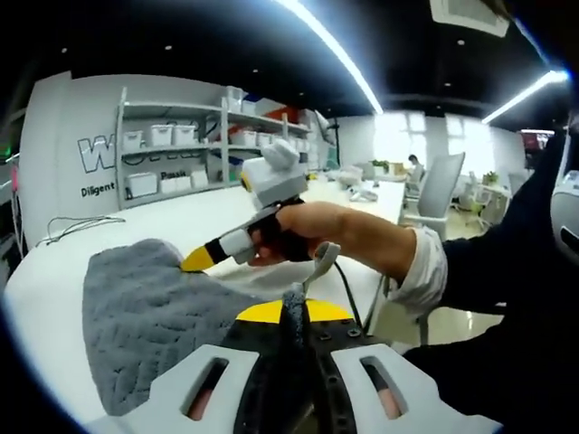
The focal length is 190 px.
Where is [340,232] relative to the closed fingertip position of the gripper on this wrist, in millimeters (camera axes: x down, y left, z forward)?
(-32, -55, 80)

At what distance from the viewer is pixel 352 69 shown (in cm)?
239.7

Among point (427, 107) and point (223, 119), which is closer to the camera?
point (223, 119)

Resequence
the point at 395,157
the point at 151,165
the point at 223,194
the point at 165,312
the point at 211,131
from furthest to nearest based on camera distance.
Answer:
the point at 395,157, the point at 211,131, the point at 151,165, the point at 223,194, the point at 165,312

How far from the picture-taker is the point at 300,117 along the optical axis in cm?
467.8

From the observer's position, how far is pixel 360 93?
3.77 meters

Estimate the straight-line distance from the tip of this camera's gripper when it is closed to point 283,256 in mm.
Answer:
110

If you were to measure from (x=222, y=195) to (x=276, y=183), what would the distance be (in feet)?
2.86

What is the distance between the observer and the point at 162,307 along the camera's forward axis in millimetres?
130

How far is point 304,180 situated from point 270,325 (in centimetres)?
17.9

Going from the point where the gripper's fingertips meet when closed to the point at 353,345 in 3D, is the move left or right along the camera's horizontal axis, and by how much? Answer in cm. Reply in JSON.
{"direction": "right", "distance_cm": 2.6}

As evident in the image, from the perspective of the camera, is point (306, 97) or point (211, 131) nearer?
point (211, 131)

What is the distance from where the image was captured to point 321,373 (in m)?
0.05

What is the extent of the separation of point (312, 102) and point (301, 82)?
1154 mm

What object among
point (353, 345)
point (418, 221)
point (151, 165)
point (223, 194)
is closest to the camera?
point (353, 345)

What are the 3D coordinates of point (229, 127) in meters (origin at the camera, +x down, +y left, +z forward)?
(-1.604, 1.144, 3.088)

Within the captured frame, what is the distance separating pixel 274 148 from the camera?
0.713 feet

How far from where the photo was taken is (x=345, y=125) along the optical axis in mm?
5392

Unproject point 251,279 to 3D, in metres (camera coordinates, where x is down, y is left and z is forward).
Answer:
(0.083, 0.054, 0.237)

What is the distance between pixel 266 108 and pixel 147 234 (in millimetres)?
4308

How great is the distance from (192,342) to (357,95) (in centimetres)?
516.7

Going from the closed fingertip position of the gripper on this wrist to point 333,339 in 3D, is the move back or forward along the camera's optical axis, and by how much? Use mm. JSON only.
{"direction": "back", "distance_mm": 57}

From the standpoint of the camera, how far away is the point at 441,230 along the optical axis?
0.67m

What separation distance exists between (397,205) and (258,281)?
2.052 ft

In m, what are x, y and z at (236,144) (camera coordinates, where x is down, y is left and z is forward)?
(-1.188, 0.931, 2.951)

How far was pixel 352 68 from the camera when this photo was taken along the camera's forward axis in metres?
2.36

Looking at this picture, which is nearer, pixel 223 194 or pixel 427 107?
pixel 223 194
